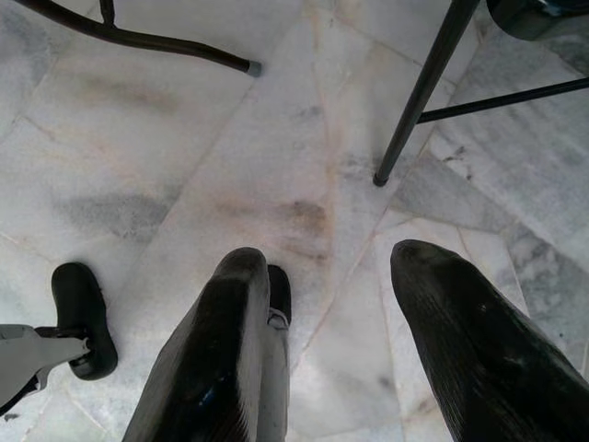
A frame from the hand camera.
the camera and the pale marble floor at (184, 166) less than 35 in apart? yes
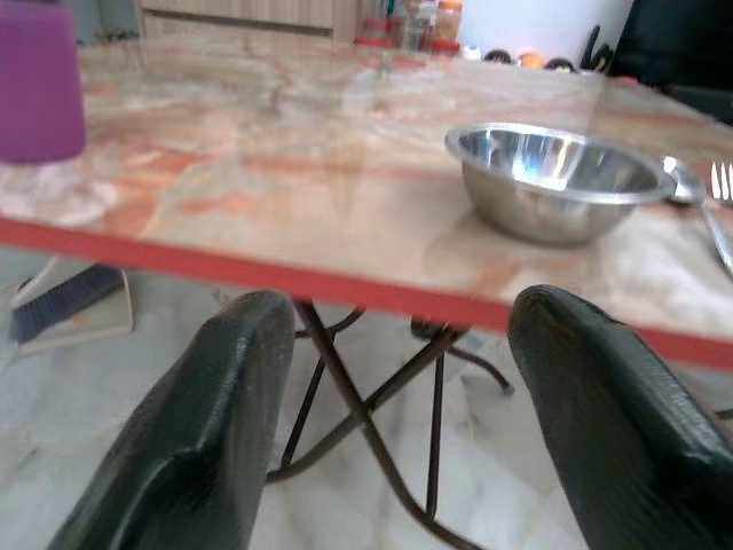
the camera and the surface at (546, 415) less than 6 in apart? yes
